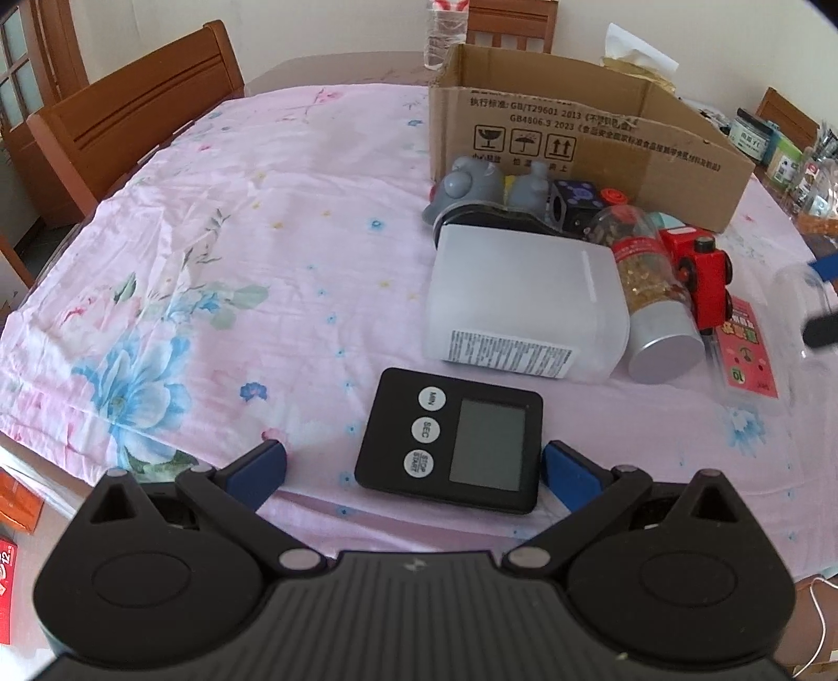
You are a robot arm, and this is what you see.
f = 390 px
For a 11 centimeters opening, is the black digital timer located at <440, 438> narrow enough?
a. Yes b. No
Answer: a
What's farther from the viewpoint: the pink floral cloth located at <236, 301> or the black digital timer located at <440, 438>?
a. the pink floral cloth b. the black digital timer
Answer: a
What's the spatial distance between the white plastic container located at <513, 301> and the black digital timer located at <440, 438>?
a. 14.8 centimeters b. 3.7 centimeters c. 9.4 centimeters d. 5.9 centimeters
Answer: d
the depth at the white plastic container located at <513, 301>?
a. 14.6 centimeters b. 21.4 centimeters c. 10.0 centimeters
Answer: a
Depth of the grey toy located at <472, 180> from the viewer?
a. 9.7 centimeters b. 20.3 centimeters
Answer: b
